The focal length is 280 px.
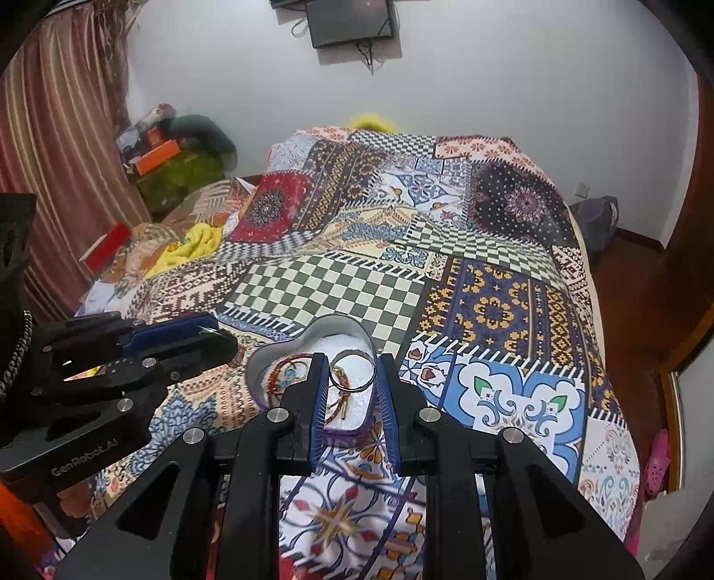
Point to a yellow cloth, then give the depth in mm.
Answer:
(196, 245), 606 mm

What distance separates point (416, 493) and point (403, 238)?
0.350 meters

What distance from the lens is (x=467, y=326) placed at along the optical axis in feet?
0.783

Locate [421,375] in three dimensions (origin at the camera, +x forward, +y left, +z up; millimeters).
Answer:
(211, -60, -65)

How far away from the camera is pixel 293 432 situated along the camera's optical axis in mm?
73

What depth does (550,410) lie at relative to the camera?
16.6cm

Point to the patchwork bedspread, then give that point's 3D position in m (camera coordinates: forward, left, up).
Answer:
[446,276], at (0.279, -0.105, 0.020)

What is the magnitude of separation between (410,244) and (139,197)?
1.931m

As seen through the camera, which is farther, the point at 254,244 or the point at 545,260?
the point at 254,244

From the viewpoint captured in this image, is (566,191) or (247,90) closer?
(566,191)

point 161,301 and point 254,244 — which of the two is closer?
point 161,301

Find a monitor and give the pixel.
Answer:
(353, 21)

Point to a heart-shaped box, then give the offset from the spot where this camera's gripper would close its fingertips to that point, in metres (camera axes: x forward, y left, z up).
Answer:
(338, 332), offset (0.093, 0.008, 0.006)

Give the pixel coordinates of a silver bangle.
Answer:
[353,387]

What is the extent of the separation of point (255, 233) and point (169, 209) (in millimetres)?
1307

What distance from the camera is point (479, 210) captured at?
1.625ft

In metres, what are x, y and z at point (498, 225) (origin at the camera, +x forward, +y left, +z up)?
(0.471, -0.296, 0.137)

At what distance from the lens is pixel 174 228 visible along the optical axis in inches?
36.96

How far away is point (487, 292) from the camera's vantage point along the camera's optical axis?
0.263 m

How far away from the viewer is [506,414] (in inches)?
6.86

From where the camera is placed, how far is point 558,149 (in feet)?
3.108

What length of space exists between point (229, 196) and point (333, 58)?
876 millimetres
